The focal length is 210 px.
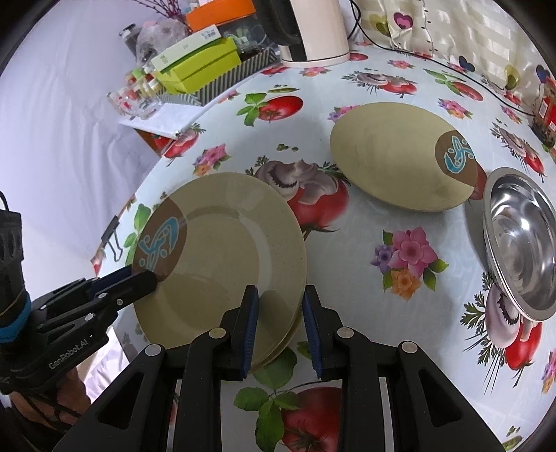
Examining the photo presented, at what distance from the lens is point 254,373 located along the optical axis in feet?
0.44

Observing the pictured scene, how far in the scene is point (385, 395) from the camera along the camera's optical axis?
100 mm

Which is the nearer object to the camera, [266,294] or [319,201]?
[266,294]

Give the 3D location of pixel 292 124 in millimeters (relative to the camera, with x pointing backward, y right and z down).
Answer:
(-234, 19, -136)

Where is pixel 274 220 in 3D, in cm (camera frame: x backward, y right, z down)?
(-13.9, -0.2, -1.0)

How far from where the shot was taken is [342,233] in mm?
159

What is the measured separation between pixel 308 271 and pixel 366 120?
167mm

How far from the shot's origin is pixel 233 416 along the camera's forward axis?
12.0cm

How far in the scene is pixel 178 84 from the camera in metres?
0.34

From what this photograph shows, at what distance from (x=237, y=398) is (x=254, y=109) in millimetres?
345

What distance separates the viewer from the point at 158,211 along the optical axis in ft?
0.54

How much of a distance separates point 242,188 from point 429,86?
13.46 inches

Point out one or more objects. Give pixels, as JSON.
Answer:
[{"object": "steel bowl", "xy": [521, 240]}]

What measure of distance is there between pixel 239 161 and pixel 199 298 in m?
0.16

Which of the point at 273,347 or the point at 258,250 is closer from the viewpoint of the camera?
the point at 273,347

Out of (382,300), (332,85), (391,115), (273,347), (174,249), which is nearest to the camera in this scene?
(273,347)

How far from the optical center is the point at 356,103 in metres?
0.22

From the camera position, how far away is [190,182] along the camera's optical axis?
163mm
